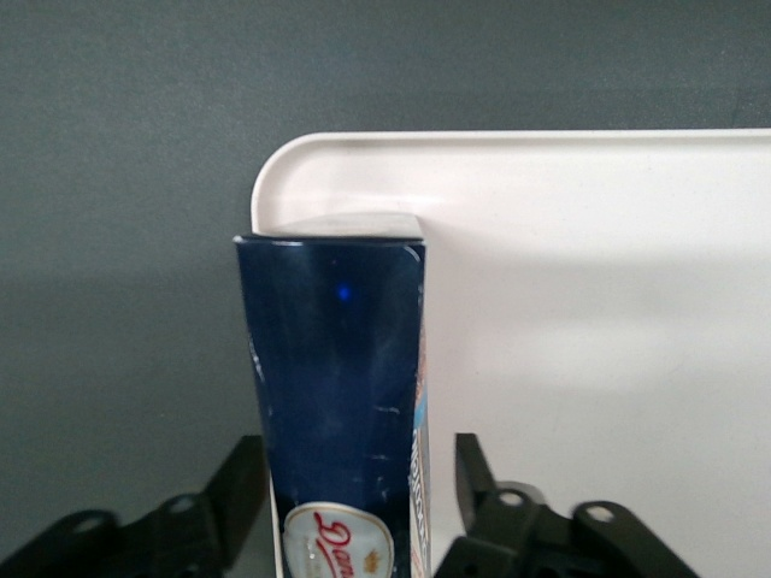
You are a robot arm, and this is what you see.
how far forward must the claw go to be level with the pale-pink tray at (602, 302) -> 6.6 centimeters.
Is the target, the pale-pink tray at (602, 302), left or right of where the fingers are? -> Right for the pale-pink tray at (602, 302).
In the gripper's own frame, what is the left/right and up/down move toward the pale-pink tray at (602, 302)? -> Aligning the claw with the pale-pink tray at (602, 302) in the gripper frame takes 11.5 centimeters to the right and 3.8 centimeters up.
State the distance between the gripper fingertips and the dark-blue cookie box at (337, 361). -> The fingertips are 6.1 centimeters from the dark-blue cookie box at (337, 361).
